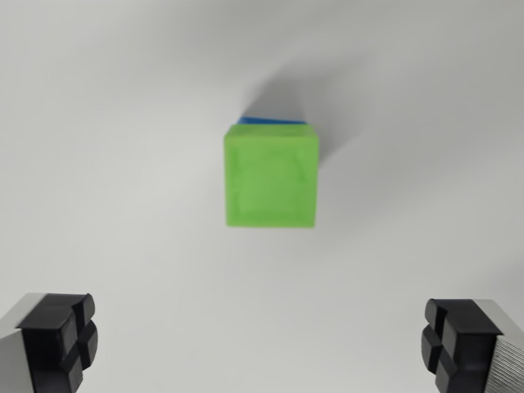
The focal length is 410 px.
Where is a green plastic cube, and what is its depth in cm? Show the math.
Location: (272, 159)
Endpoints: (225, 175), (316, 175)
Span in the image = 316 - 225 = 91 px
Physical span ~ 5.3 cm
Depth = focal length * physical span / span in the image = 410 * 5.3 / 91 = 23.9 cm
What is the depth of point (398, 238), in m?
0.36
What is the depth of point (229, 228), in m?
0.36
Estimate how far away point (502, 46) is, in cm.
31.4
